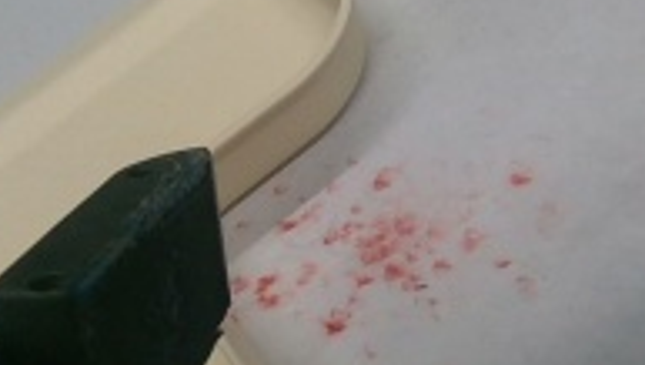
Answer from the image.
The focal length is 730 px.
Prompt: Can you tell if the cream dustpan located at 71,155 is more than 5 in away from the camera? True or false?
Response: true

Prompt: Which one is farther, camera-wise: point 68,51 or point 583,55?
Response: point 68,51

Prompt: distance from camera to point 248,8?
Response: 9.0 in

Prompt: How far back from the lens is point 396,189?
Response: 6.6 in

